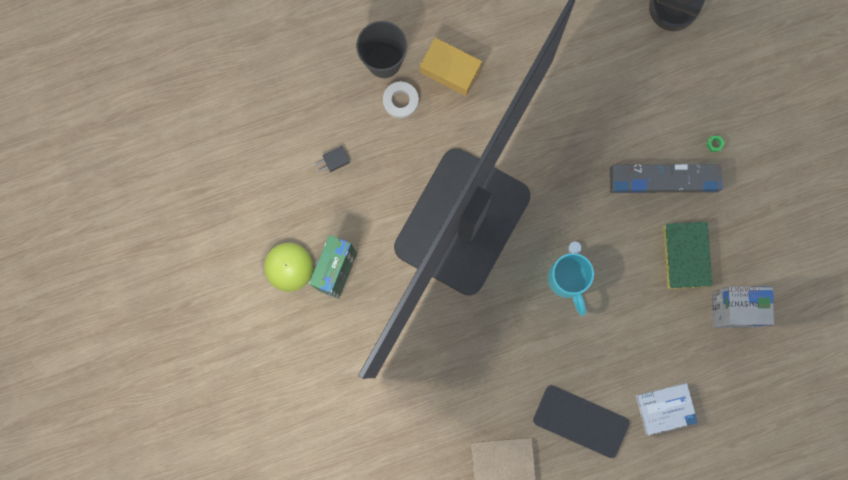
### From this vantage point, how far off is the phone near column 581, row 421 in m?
2.18

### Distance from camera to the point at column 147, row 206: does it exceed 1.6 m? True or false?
True

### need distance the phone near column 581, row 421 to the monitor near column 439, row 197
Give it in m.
0.45

